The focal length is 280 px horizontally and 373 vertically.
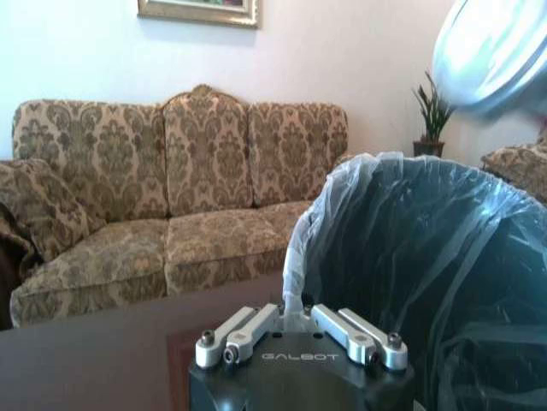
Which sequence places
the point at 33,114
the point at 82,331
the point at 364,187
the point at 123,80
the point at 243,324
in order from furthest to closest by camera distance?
the point at 123,80, the point at 33,114, the point at 82,331, the point at 364,187, the point at 243,324

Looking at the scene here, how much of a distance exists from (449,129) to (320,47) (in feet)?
5.133

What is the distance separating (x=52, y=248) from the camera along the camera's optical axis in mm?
1156

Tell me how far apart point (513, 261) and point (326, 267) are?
0.164 metres

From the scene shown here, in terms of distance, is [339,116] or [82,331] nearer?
[82,331]

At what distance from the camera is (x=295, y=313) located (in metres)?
0.213

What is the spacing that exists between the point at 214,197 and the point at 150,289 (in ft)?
2.263

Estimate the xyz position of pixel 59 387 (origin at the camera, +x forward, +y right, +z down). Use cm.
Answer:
(55.4, -43.1, 26.9)

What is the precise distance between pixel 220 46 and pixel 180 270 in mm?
1331

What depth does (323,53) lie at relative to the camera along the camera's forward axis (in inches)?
88.02

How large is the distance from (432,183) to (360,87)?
2325 mm

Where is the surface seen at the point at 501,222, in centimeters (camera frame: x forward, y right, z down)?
(24.7, 20.3, 1.0)

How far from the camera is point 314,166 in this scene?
6.394 feet

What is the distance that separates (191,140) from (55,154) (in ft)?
2.312

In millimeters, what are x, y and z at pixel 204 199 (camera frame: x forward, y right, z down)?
(1734, -440, -41)

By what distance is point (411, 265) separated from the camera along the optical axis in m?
0.287

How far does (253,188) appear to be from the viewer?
1.846 meters

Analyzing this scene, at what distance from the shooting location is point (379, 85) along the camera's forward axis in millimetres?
2454

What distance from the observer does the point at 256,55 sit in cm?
207.5

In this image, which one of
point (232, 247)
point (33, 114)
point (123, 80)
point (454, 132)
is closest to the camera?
point (232, 247)

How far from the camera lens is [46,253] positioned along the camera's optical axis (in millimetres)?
1137

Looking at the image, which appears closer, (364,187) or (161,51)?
(364,187)

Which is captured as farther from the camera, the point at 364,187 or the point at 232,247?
the point at 232,247
